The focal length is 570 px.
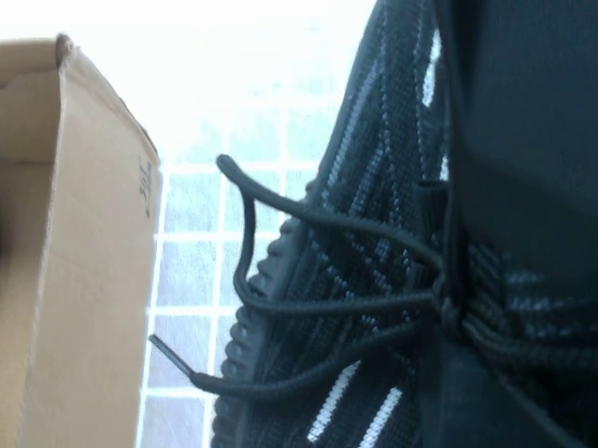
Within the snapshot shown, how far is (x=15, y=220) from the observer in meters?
0.37

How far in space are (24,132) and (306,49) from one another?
0.19 meters

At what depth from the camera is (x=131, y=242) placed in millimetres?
326

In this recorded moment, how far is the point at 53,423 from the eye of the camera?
0.24 m

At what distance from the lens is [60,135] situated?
0.25m

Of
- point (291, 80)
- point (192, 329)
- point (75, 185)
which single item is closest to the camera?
point (75, 185)

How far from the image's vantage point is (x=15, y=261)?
0.36 m

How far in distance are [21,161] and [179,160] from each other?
10.7 centimetres

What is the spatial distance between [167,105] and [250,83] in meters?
0.06

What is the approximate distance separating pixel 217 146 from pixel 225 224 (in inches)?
2.23

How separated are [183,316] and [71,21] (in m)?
0.24

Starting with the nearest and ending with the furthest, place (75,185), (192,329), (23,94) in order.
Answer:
(75,185)
(23,94)
(192,329)

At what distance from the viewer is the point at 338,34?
0.40 metres

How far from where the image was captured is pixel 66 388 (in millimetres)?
248

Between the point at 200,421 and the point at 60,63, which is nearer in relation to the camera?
the point at 60,63

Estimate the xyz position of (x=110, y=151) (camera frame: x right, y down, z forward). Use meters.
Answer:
(-0.098, -0.045, 0.303)

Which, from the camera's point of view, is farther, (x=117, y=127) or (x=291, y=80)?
(x=291, y=80)

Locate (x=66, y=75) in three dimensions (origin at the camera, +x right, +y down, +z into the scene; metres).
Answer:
(-0.105, -0.074, 0.261)

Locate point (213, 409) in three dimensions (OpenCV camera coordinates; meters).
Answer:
(-0.048, 0.100, 0.330)

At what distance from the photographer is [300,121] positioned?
38.0 cm

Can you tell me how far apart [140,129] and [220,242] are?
0.09 m

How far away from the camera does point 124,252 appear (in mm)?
316

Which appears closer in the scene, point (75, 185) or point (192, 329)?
point (75, 185)
